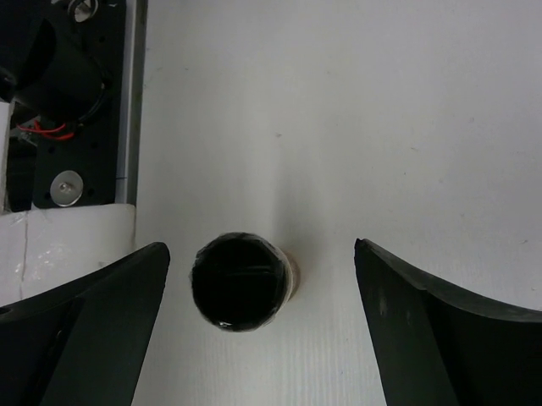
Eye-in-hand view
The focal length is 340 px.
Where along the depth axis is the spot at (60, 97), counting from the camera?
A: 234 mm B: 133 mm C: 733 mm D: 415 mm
A
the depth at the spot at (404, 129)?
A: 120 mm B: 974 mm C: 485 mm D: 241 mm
D
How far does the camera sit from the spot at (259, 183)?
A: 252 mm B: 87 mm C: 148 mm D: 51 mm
A
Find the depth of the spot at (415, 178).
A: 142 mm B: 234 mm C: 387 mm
B
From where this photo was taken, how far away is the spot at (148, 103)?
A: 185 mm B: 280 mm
B
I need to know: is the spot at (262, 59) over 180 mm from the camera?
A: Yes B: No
A
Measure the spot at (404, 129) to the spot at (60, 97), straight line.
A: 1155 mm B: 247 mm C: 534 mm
B
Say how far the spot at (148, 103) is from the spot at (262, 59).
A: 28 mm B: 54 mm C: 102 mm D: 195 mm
C
